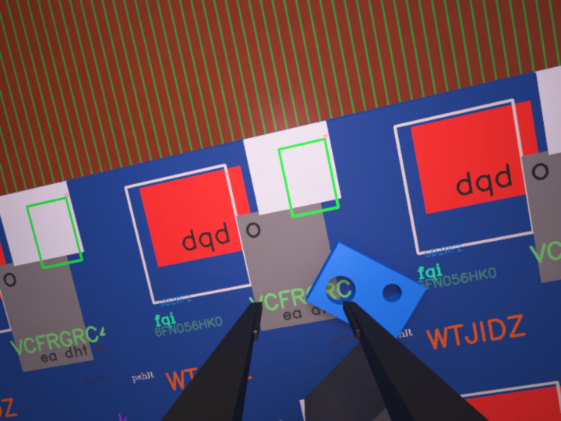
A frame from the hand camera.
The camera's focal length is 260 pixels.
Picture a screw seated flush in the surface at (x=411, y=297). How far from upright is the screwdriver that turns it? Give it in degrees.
0
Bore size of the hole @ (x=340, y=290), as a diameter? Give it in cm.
2.5
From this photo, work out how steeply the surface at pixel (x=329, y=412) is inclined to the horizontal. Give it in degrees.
90
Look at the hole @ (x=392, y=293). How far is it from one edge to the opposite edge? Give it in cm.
1.6
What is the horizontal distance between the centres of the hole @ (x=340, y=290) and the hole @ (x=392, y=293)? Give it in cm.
4.2
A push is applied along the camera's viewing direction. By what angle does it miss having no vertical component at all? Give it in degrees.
85
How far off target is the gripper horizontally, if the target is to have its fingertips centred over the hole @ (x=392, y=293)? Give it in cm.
7.8
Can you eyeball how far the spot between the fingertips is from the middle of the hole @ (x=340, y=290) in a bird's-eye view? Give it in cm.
3.7
